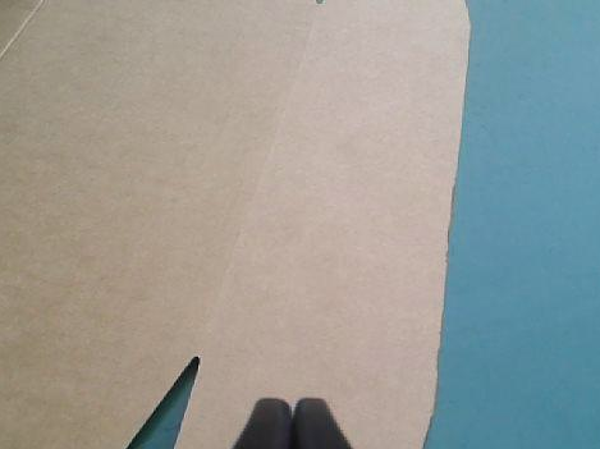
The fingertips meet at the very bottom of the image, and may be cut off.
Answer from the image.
How close are the fingertips to the board near x=69, y=256, distance-wise? Round it. Don't use digits. eight inches
